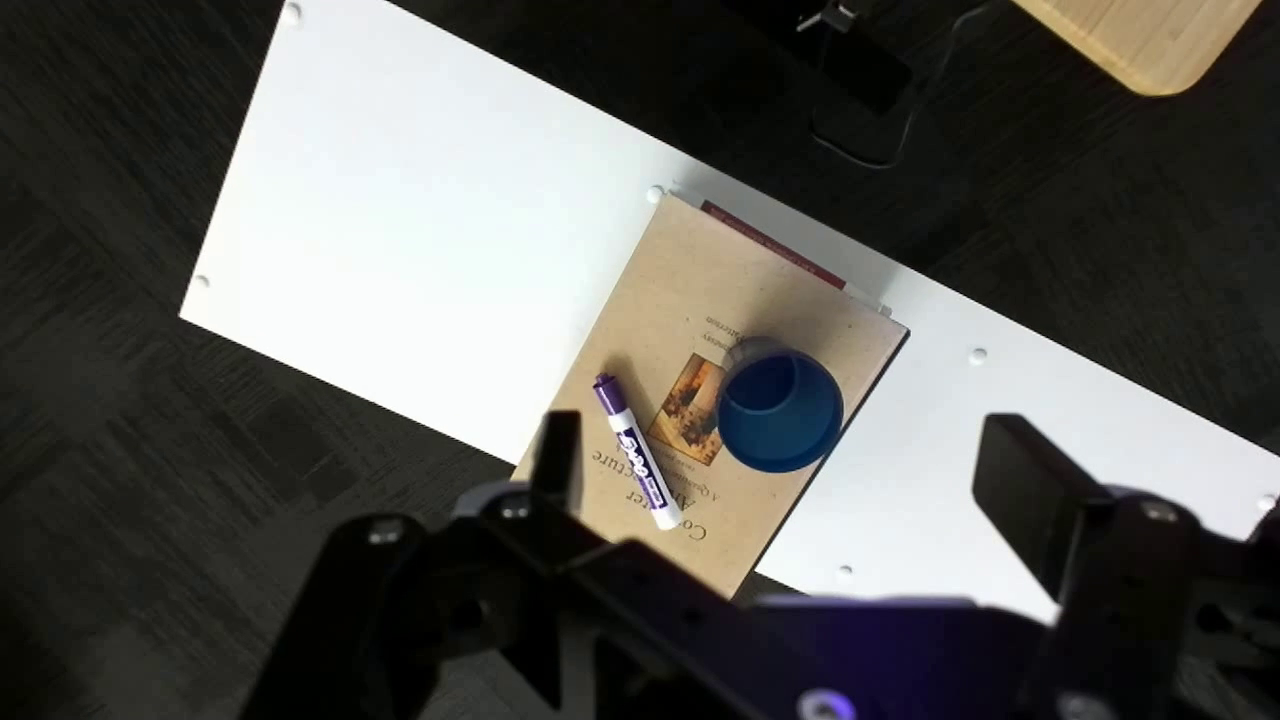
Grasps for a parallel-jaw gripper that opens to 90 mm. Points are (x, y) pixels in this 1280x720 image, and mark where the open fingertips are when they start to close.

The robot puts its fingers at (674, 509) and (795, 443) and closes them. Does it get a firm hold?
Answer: No

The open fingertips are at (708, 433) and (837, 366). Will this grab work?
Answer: Yes

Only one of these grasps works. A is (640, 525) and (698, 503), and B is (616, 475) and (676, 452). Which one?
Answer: B

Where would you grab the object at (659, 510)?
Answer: [[614, 457], [661, 437]]

